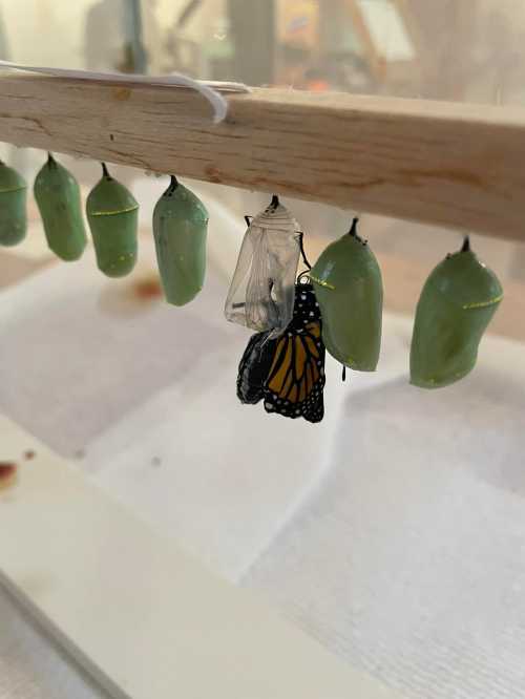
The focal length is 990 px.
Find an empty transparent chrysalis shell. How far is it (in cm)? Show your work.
Position in the image: (266, 272)
Edges: (255, 330), (277, 197)
Span in pixels = √((277 − 255)² + (330 − 197)²) = 135 px
Actual span ≈ 2.6 cm
Distance = focal length × actual span ÷ span in pixels = 990 × 2.6 ÷ 135 = 19.1 cm
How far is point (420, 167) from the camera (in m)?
0.15
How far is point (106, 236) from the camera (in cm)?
21.6
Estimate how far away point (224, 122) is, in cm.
16.9
